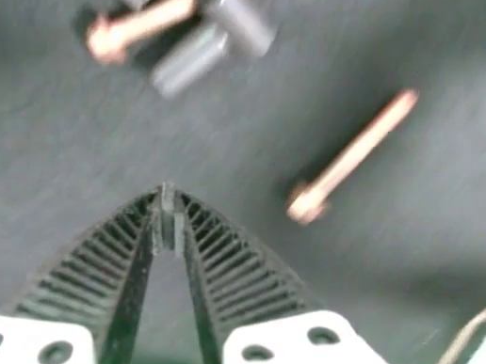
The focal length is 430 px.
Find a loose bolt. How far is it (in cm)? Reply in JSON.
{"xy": [353, 157], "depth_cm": 19.4}
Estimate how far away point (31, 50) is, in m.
0.180
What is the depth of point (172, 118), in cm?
19.0
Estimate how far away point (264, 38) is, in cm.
17.2
